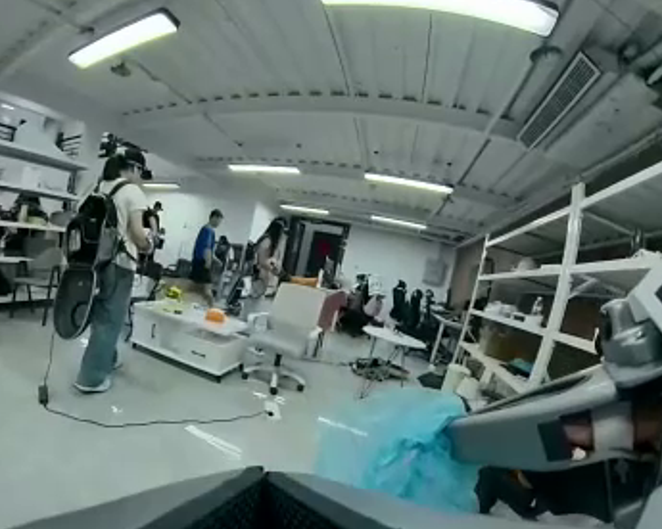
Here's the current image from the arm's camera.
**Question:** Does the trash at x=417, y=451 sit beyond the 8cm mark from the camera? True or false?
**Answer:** true

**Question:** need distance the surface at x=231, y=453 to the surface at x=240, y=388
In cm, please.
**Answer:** around 84cm

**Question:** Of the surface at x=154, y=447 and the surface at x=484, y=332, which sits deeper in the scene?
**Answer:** the surface at x=484, y=332

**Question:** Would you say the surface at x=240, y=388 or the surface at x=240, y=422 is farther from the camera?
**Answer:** the surface at x=240, y=388

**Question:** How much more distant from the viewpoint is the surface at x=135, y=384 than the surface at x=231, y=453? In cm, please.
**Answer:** around 35cm

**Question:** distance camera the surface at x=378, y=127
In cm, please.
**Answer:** around 369cm

